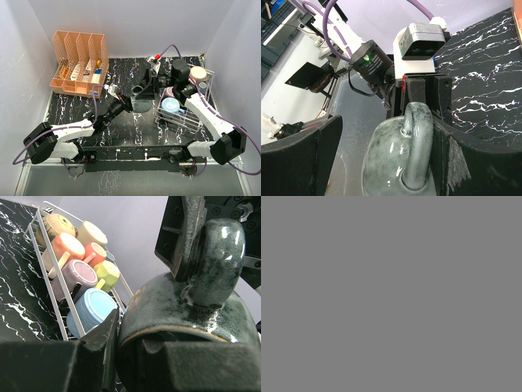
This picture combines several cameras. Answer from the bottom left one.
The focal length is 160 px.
The point at (118, 208) or the rack @ (53, 290), farther from camera?

point at (118, 208)

Who's farther from the camera here, the point at (158, 222) or the point at (195, 257)?

point at (158, 222)

Check the photo: how much farther is the point at (18, 268) than the point at (173, 320)? [inches] Just the number.

13.1

How far is the rack @ (53, 290) to the point at (158, 222)? [inches] Just the number.

18.3

How far off is the point at (150, 328) from whoever took this picture? [inches] Just the number.

3.2

From this vantage point, how far off is the point at (219, 229)? [inches] Just the number.

2.8

How far apart are the point at (219, 229) and the point at (150, 328) in real space, point to point? [inches] Just the number.

2.2

